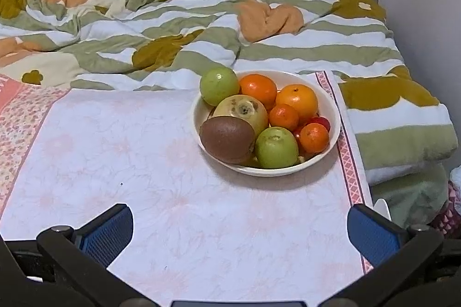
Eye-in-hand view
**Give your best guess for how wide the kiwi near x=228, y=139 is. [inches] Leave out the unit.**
2.5

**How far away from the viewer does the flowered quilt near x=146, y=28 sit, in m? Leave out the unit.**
1.054

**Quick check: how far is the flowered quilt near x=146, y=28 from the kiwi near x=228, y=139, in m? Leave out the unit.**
0.804

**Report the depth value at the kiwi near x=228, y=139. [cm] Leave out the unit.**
37.6

